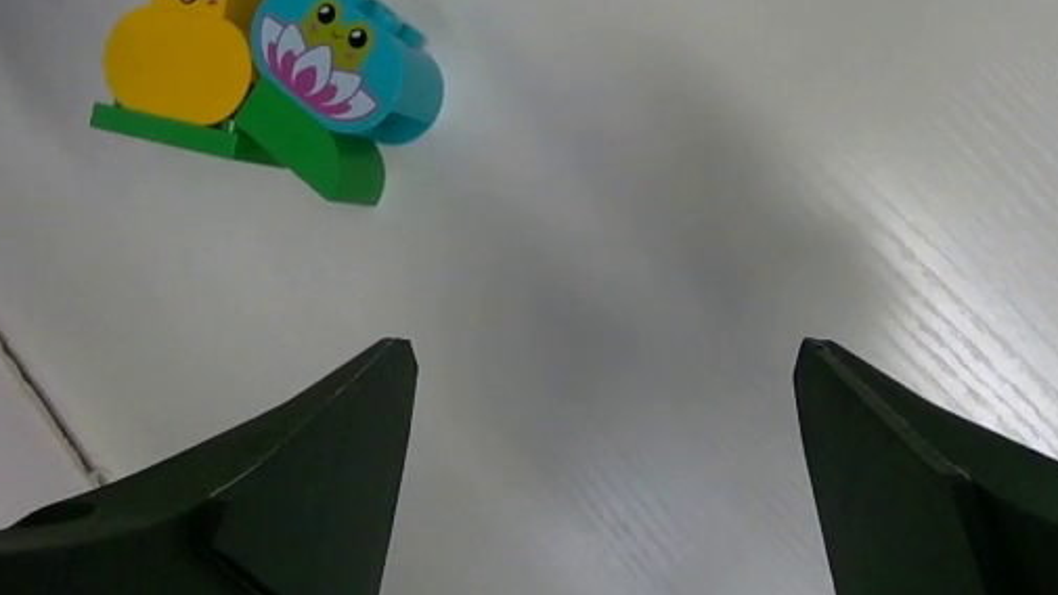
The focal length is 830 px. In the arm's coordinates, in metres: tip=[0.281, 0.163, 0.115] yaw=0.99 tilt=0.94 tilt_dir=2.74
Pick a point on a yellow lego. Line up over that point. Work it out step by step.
Yellow lego: at (177, 53)
Going straight down, the gripper lands at: (699, 330)
Offset right in the image ≈ -0.178 m
Offset up in the image ≈ 0.098 m
Image right, in the arm's axes = (cos(yaw), sin(yaw)) = (cos(0.99), sin(0.99)) = (0.549, 0.836)
Image up, in the arm's axes = (-sin(yaw), cos(yaw)) = (-0.836, 0.549)
Move = offset right * image right + offset up * image up = -0.178 * (0.549, 0.836) + 0.098 * (-0.836, 0.549) = (-0.180, -0.095) m
Goal = tip + move = (0.281, 0.163) + (-0.180, -0.095) = (0.101, 0.068) m
Distance to move = sqrt((-0.180)^2 + (-0.095)^2) = 0.204 m
Lined up before the move (within 0.02 m)? 0.204 >= 0.02, so no
